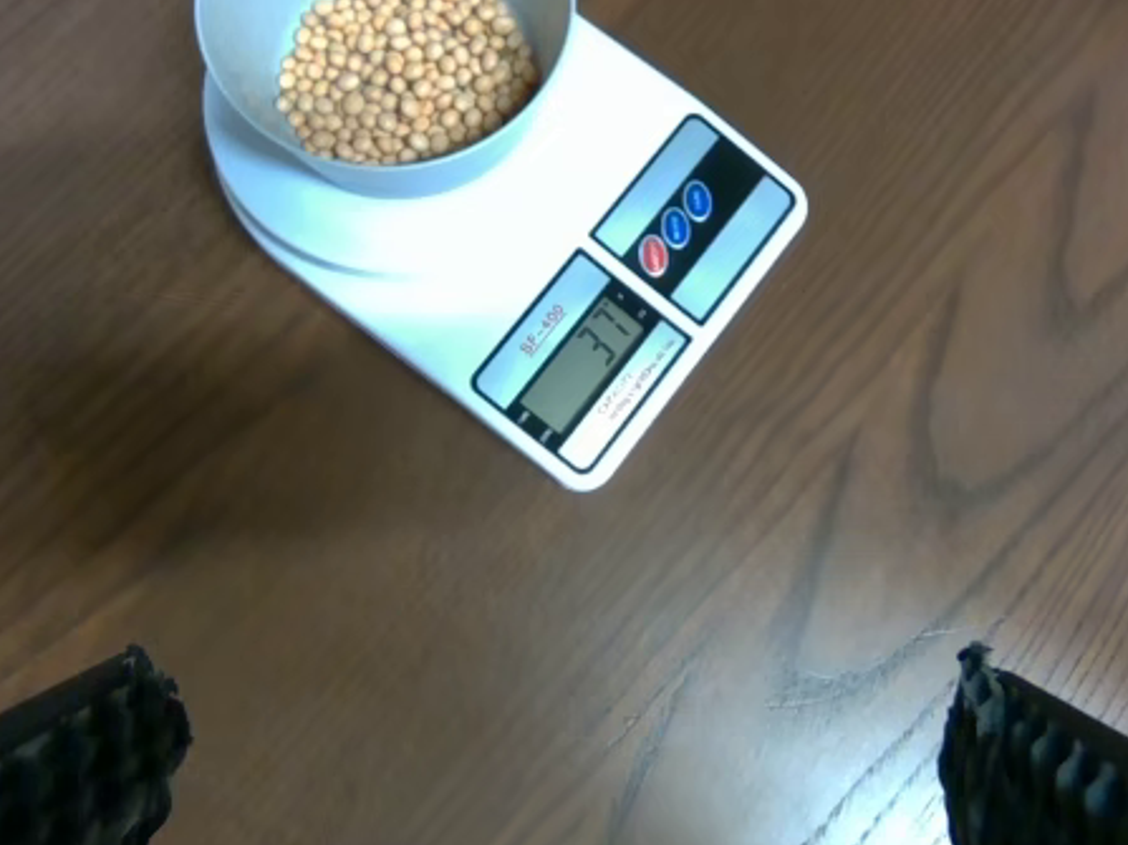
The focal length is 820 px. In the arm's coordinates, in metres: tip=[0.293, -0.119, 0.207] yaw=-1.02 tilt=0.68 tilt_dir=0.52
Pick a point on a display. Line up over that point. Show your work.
Display: at (558, 394)
Spot straight below the gripper: (551, 641)
Error right in the picture ≈ 0.001 m
Error up in the picture ≈ 0.089 m
Picture right, in the arm's axes = (cos(yaw), sin(yaw)) = (cos(-1.02), sin(-1.02)) = (0.523, -0.852)
Picture up, in the arm's axes = (-sin(yaw), cos(yaw)) = (0.852, 0.523)
Move = error right × picture right + error up × picture up = 0.001 × (0.523, -0.852) + 0.089 × (0.852, 0.523) = (0.076, 0.046) m
New position = tip + move = (0.293, -0.119) + (0.076, 0.046) = (0.369, -0.073) m
Distance to move = √(0.076² + 0.046²) = 0.089 m
Lined up before the move (within 0.02 m)? 0.089 ≥ 0.02, so no
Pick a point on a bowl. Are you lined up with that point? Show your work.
Bowl: at (263, 8)
Spot straight below the gripper: (551, 641)
Error right in the picture ≈ -0.103 m
Error up in the picture ≈ 0.214 m
Picture right, in the arm's axes = (cos(yaw), sin(yaw)) = (cos(-1.02), sin(-1.02)) = (0.523, -0.852)
Picture up, in the arm's axes = (-sin(yaw), cos(yaw)) = (0.852, 0.523)
Move = error right × picture right + error up × picture up = -0.103 × (0.523, -0.852) + 0.214 × (0.852, 0.523) = (0.128, 0.200) m
New position = tip + move = (0.293, -0.119) + (0.128, 0.200) = (0.421, 0.081) m
Distance to move = √(0.128² + 0.200²) = 0.237 m
Lined up (within 0.02 m)? 0.237 ≥ 0.02, so no
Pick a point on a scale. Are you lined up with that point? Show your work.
Scale: at (548, 283)
Spot straight below the gripper: (551, 641)
Error right in the picture ≈ -0.003 m
Error up in the picture ≈ 0.130 m
Picture right, in the arm's axes = (cos(yaw), sin(yaw)) = (cos(-1.02), sin(-1.02)) = (0.523, -0.852)
Picture up, in the arm's axes = (-sin(yaw), cos(yaw)) = (0.852, 0.523)
Move = error right × picture right + error up × picture up = -0.003 × (0.523, -0.852) + 0.130 × (0.852, 0.523) = (0.109, 0.071) m
New position = tip + move = (0.293, -0.119) + (0.109, 0.071) = (0.402, -0.048) m
Distance to move = √(0.109² + 0.071²) = 0.130 m
Lined up (within 0.02 m)? 0.130 ≥ 0.02, so no
